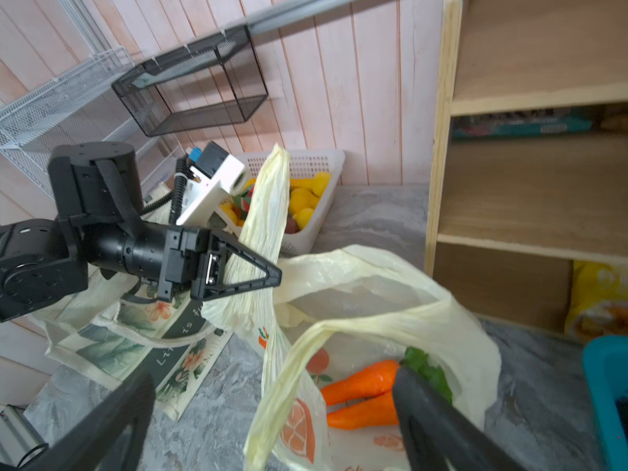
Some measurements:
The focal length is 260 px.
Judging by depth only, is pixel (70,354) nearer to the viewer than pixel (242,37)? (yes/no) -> yes
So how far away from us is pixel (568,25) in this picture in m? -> 0.248 m, roughly.
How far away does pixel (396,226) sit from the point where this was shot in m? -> Estimated at 0.580 m.
